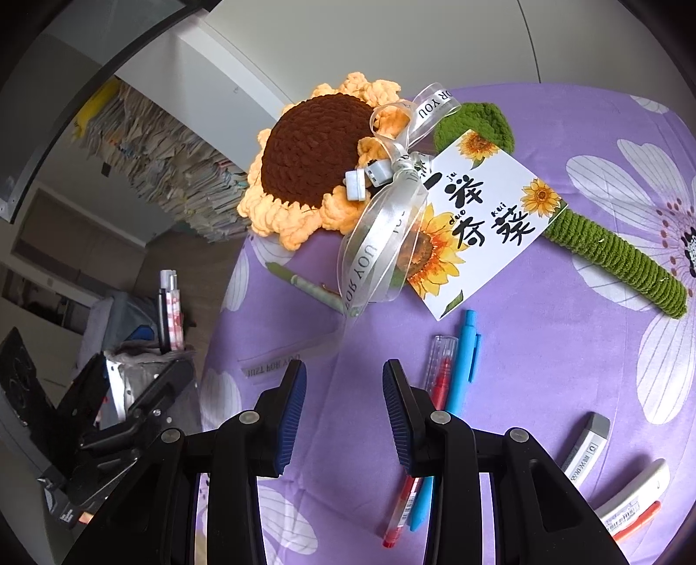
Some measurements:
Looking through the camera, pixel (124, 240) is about 2681mm away.
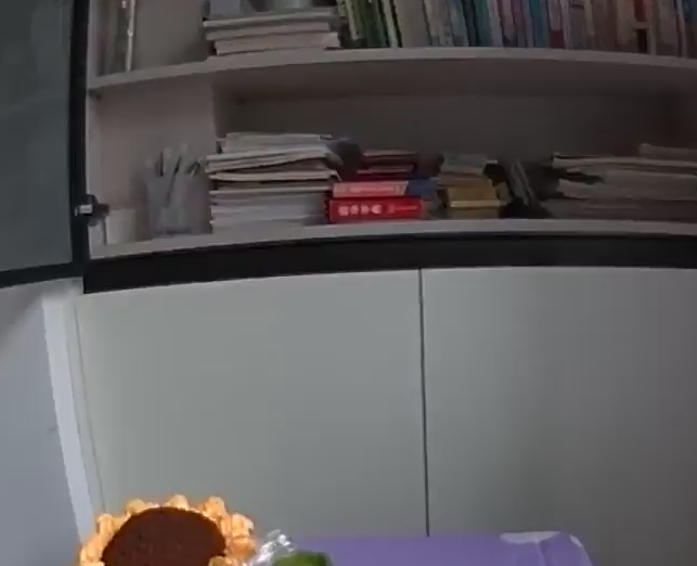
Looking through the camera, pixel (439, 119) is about 1249mm away.
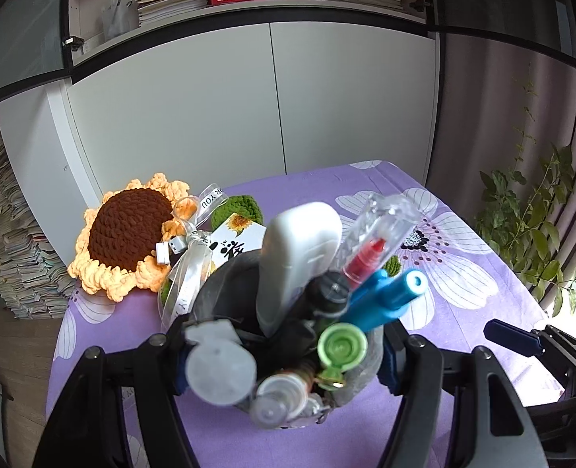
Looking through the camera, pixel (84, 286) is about 209mm away.
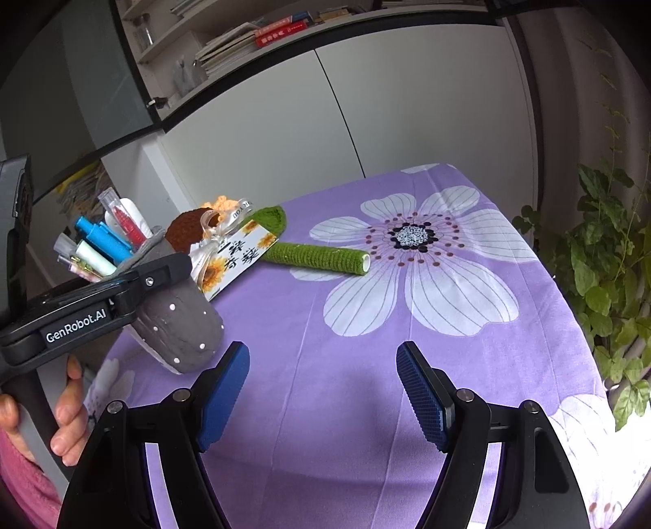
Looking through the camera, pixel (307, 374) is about 168mm away.
